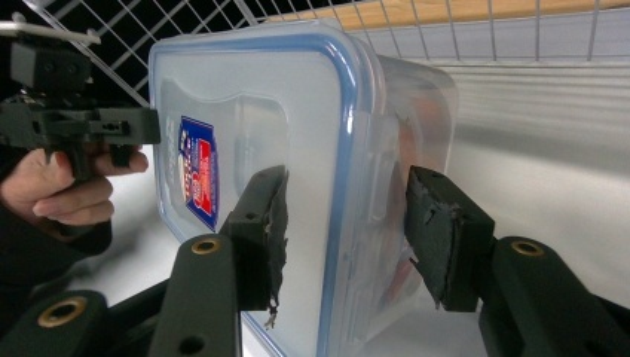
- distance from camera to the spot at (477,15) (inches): 10.6
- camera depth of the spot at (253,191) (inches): 3.4
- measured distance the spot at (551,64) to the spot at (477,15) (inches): 3.9
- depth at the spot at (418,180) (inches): 3.6
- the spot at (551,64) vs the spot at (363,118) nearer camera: spot at (363,118)
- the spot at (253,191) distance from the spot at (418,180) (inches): 1.8
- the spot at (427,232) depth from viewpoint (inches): 3.3
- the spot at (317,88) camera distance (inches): 3.3
